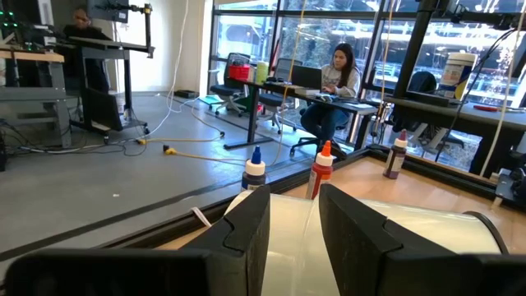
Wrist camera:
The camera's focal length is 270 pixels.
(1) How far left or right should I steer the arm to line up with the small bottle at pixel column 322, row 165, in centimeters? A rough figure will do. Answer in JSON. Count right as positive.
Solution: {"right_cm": 8}
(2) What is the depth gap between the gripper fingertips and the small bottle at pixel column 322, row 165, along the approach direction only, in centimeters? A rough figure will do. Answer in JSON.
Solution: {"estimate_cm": 30}
